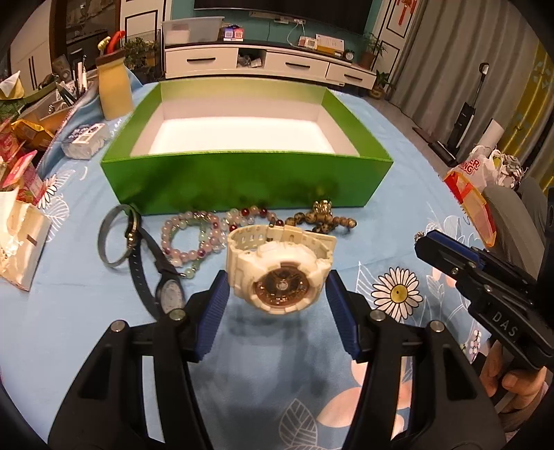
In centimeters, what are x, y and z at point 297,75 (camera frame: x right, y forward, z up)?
(18.0, 160.4, 130.1)

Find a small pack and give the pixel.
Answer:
(83, 140)

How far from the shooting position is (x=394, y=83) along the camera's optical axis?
1.986 meters

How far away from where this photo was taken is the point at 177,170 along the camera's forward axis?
0.152m

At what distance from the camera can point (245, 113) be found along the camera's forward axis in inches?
12.48

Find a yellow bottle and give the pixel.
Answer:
(114,87)

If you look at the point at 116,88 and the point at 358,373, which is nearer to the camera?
the point at 358,373

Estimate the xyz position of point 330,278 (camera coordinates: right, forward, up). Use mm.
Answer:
(27, 104, -30)

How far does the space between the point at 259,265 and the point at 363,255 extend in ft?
0.480

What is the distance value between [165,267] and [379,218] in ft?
0.765

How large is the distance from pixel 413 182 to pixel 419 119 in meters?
2.354

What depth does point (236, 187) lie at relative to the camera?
0.181m

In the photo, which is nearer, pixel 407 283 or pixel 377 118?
pixel 407 283

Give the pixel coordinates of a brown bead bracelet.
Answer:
(322,218)

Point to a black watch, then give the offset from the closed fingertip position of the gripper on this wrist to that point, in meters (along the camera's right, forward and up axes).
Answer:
(163, 277), offset (-0.080, -0.001, -0.006)

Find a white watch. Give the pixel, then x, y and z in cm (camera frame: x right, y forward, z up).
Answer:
[277, 267], at (0.0, 9.2, -2.1)

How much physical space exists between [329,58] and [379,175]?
1.959 metres

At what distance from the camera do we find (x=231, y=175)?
168mm

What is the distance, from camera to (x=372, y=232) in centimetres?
22.4

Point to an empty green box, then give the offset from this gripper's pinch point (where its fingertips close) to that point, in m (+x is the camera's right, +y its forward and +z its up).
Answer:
[242, 180], offset (-0.029, 0.045, 0.068)

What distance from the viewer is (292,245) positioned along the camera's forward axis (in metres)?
0.101

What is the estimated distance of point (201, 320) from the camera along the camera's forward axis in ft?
0.238

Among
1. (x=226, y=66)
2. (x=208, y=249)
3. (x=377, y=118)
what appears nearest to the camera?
(x=208, y=249)
